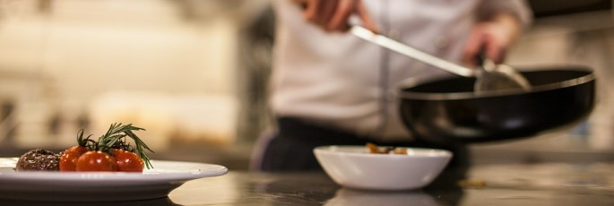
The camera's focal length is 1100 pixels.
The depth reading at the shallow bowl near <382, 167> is 1.36 m.
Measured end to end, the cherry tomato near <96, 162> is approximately 0.04 m.
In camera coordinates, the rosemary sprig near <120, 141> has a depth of 1.27 m.
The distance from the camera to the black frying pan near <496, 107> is 1.55 m.
